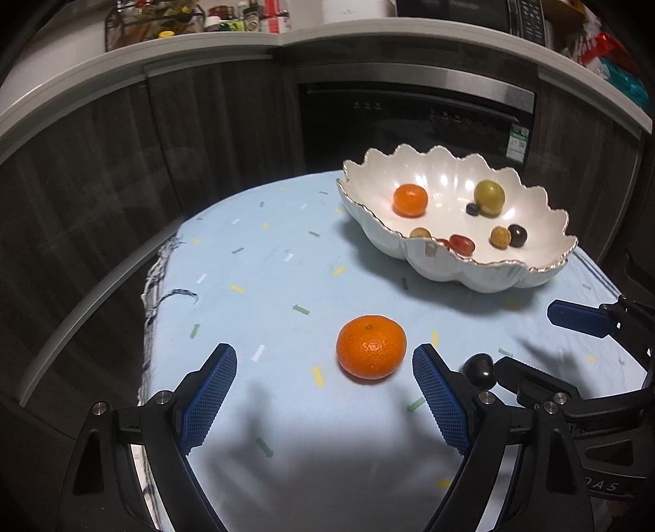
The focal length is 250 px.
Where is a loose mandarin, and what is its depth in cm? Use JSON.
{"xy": [371, 347], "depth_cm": 14.7}
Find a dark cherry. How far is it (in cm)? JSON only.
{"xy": [478, 368], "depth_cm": 13.9}
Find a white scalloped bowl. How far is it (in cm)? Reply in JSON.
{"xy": [491, 270], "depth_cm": 15.0}
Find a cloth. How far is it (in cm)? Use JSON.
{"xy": [262, 262], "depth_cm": 25.9}
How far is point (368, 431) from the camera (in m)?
0.137
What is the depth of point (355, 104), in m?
0.505
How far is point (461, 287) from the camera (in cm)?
21.7
